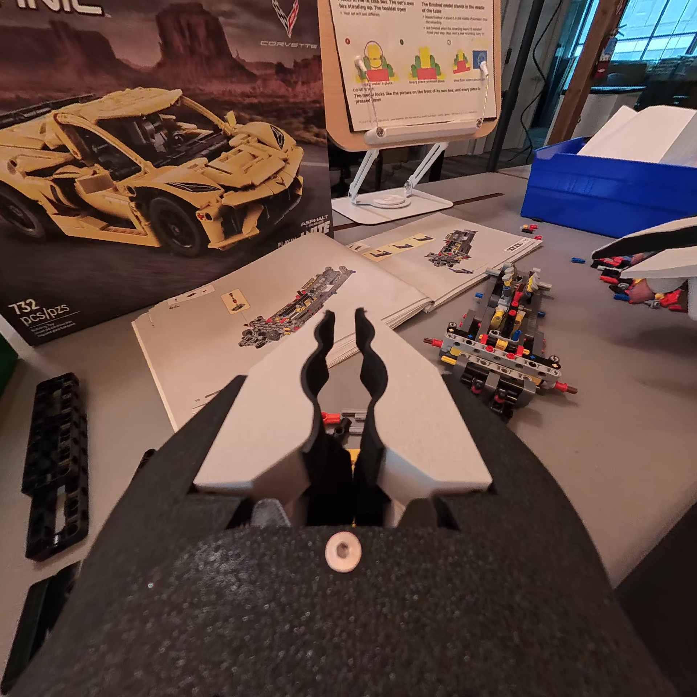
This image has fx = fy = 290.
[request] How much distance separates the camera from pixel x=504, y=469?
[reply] Around 2.6 in
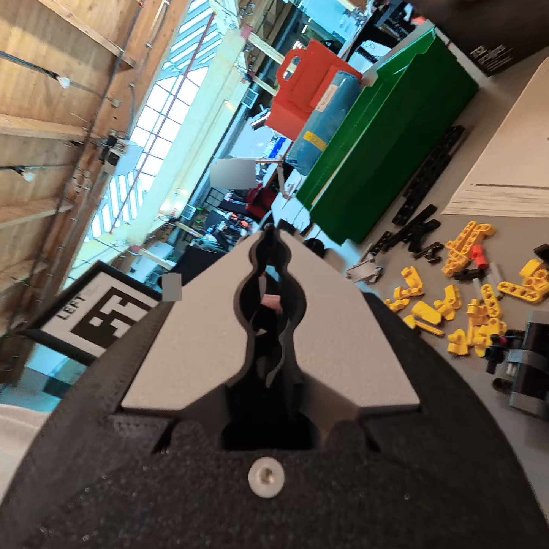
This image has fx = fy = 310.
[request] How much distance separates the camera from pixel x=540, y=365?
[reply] Around 6.6 in
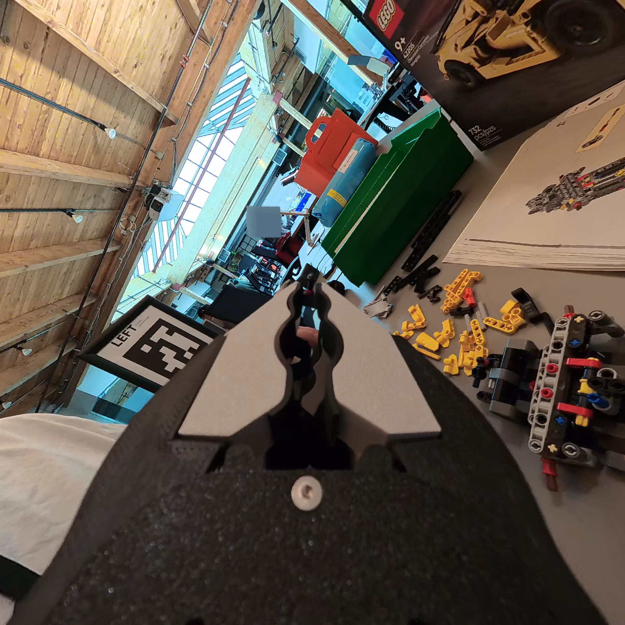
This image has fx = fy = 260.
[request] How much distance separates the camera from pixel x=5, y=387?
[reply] Around 158.2 in
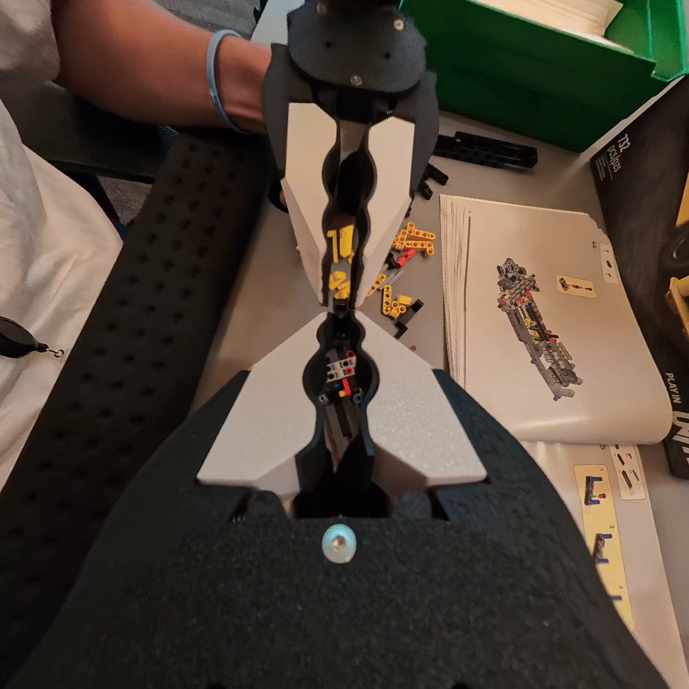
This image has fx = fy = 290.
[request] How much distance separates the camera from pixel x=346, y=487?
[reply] Around 9.6 in
